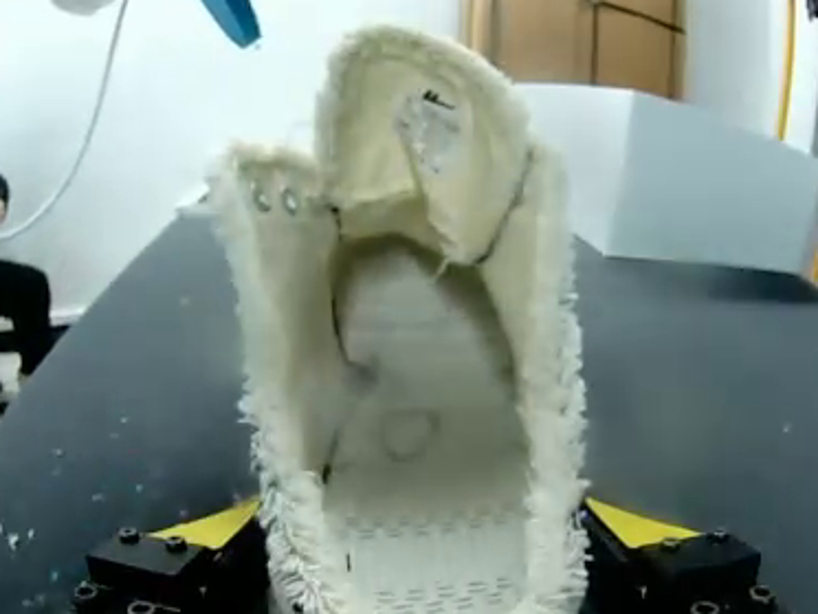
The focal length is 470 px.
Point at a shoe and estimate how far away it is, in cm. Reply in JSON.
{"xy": [370, 478], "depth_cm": 12.4}
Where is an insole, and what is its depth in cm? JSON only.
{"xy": [399, 522], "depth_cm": 11.1}
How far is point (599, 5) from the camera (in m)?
1.140
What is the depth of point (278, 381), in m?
0.096
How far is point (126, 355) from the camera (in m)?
0.197
